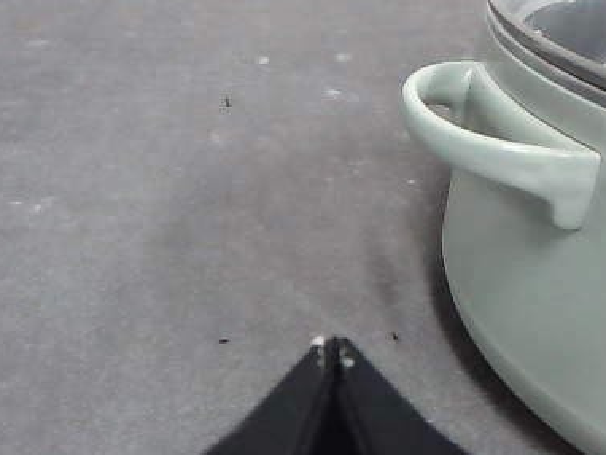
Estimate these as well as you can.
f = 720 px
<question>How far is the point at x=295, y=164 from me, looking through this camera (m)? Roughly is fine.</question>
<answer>0.44 metres</answer>
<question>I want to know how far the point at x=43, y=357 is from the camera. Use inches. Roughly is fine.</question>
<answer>12 inches</answer>
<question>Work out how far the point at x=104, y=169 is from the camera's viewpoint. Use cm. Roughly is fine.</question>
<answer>44 centimetres</answer>
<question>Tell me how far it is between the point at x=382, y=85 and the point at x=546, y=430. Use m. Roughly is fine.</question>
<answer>0.33 metres</answer>
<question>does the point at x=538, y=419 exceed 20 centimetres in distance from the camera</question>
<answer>yes</answer>
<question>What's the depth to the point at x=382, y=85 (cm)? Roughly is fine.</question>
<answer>54 centimetres</answer>
